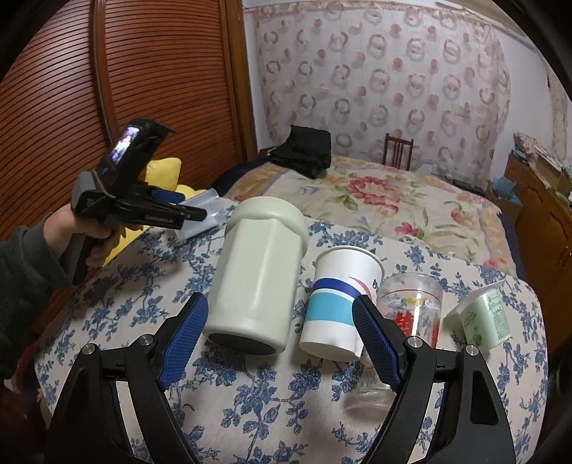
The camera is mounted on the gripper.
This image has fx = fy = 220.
> Give me the range from the camera to point [325, 225]. Answer in centimeters.
Somewhere near 32.1 cm.
> Point [153, 342] — depth? Answer in centimeters.
Roughly 7.1 cm from the viewpoint.
> Is point [154, 94] or is point [348, 111] the farther one from the camera?
My answer is point [348, 111].
> Tell me if point [398, 124] is beyond 80 cm from the camera. Return a boolean.
true
> distance camera point [445, 374]
Answer in centimeters.
Approximately 5.6 cm.
